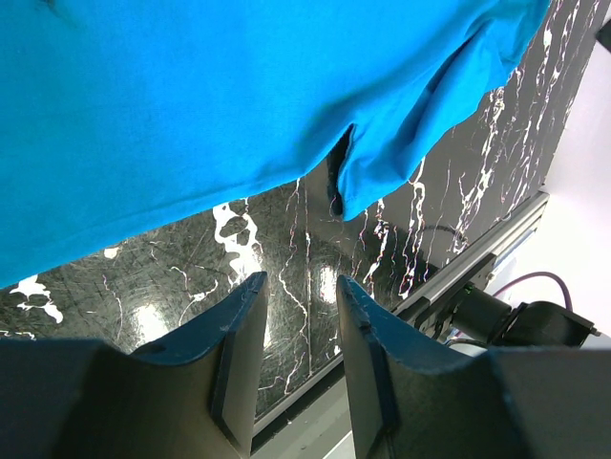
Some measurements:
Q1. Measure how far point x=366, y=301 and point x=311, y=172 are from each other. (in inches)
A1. 5.1 inches

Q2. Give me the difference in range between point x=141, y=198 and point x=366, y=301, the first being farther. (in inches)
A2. 1.9 inches

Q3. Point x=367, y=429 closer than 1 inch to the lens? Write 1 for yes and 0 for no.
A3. 0

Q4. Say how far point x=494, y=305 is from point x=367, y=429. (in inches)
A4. 17.8 inches

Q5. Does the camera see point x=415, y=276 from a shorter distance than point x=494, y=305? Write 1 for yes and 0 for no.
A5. 1

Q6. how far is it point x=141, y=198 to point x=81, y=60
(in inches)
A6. 2.2 inches

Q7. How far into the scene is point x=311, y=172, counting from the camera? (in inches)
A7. 8.8 inches

